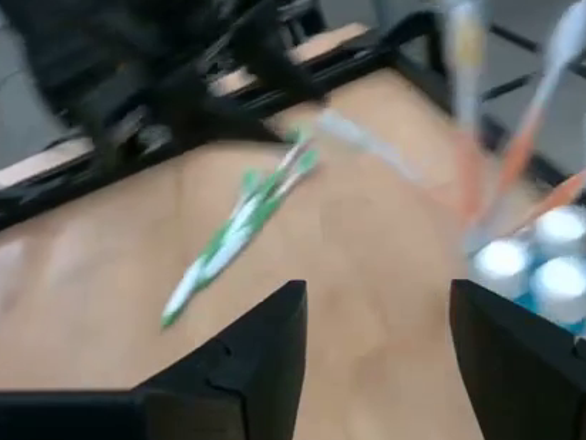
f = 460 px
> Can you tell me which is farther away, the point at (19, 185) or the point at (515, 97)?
the point at (515, 97)
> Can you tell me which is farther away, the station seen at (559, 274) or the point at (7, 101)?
the point at (7, 101)
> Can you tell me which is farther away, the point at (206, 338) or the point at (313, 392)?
the point at (206, 338)
